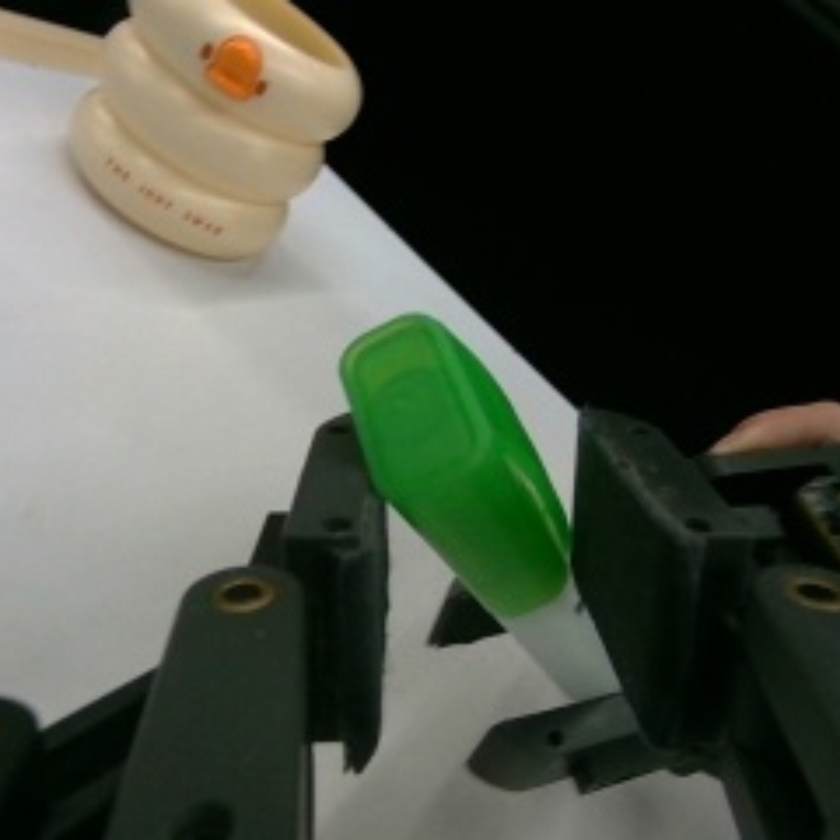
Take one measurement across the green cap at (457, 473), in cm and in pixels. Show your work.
Real size ~ 4.8 cm
Opposite edges: (385, 328), (526, 610)
Size in the image = sqrt((526 - 385)**2 + (610 - 328)**2) = 315 px
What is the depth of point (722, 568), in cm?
7.5
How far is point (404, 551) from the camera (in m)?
0.289
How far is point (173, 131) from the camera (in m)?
0.299
